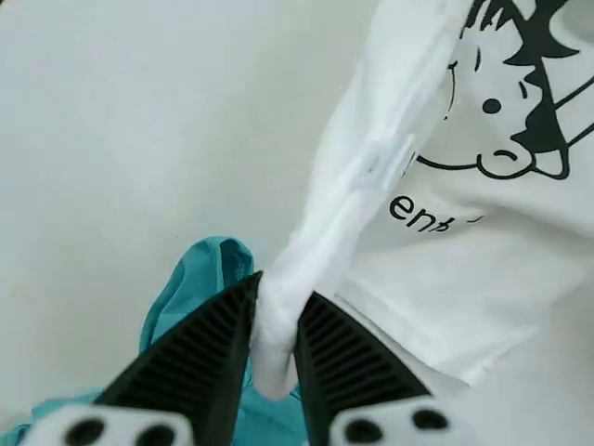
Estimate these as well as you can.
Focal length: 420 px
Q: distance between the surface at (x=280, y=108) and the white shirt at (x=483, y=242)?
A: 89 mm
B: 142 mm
B
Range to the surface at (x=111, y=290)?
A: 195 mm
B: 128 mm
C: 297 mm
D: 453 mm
C
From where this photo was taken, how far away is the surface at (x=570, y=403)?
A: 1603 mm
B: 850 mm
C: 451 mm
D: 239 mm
D
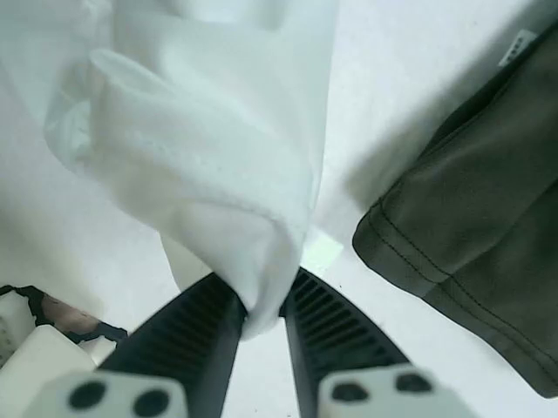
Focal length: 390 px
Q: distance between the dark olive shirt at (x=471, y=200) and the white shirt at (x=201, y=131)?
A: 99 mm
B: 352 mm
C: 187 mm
A
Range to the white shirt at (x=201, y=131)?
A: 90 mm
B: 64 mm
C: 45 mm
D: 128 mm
D
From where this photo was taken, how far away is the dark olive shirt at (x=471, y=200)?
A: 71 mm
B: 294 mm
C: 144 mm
C
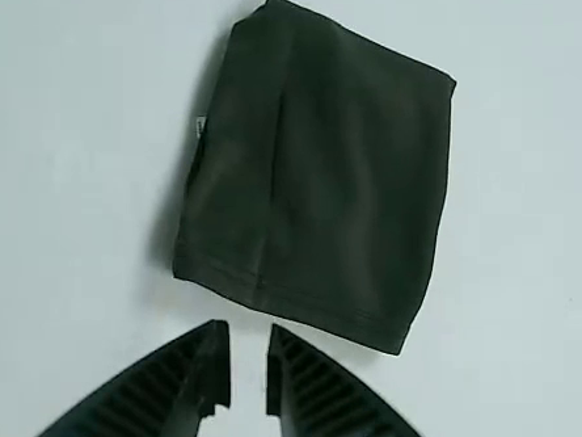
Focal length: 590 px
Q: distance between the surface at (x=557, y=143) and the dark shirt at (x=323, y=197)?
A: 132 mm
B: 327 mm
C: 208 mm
C
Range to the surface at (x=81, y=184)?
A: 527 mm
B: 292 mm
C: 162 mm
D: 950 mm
B
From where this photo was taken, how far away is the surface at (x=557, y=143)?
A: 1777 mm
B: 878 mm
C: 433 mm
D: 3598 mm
C
